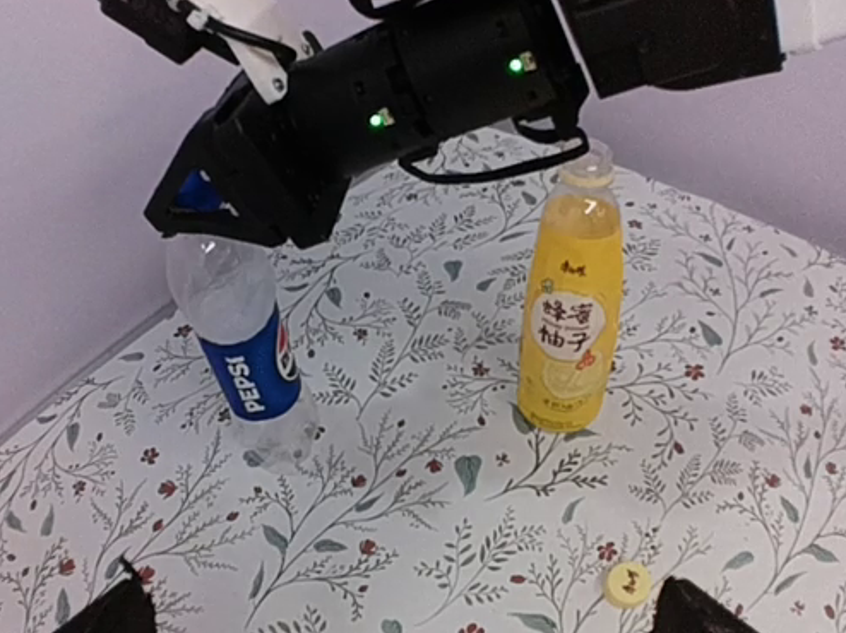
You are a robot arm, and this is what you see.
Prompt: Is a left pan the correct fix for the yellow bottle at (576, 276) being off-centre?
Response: no

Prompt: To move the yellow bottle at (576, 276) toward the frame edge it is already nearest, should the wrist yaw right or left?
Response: left

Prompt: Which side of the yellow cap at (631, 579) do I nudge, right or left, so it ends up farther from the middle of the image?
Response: left

